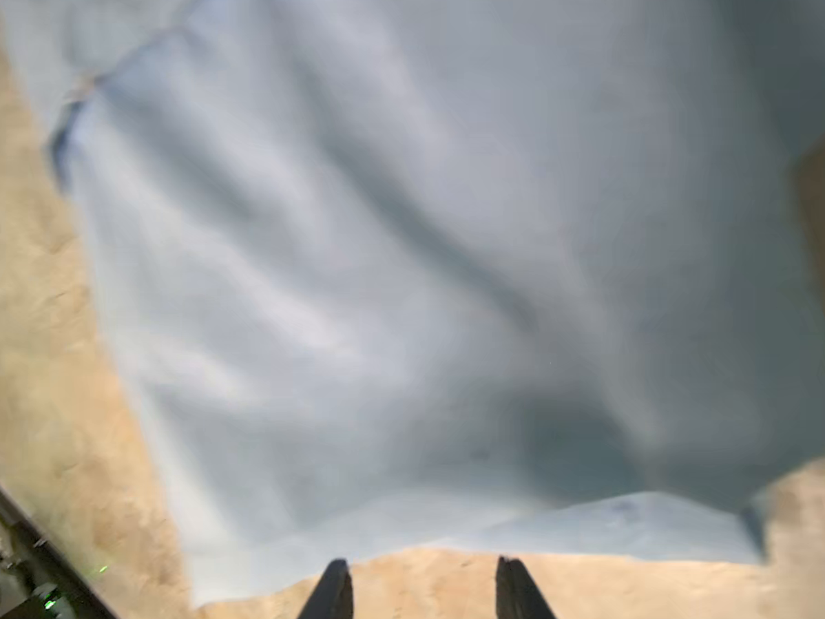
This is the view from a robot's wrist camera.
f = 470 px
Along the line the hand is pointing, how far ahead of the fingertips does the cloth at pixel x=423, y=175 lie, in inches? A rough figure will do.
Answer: About 2 in.
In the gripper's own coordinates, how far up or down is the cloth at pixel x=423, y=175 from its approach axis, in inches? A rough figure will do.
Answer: Up by 3 in.
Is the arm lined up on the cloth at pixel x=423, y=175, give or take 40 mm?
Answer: No.
